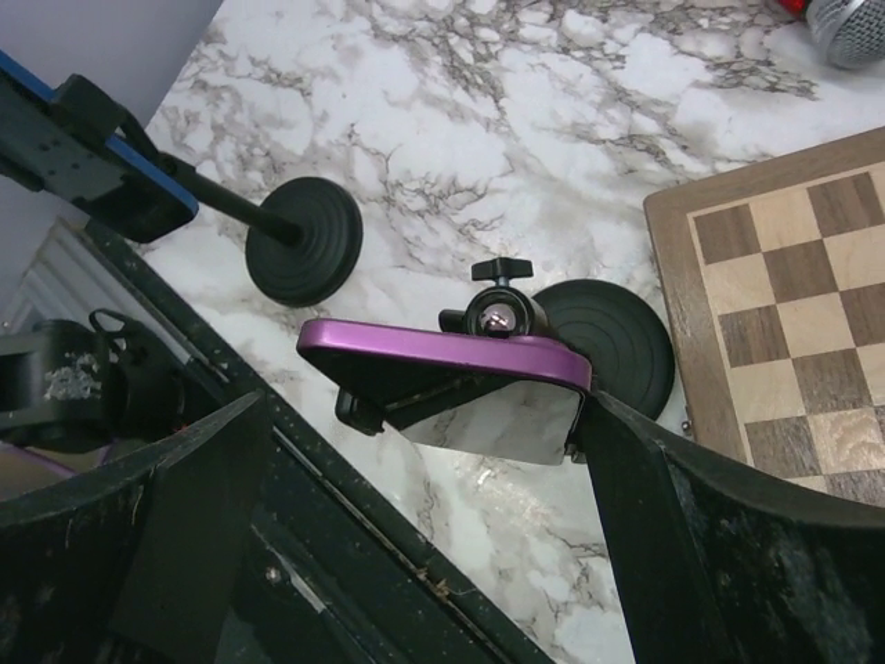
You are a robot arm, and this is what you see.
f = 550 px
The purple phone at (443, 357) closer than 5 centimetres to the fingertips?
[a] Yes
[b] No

[a]

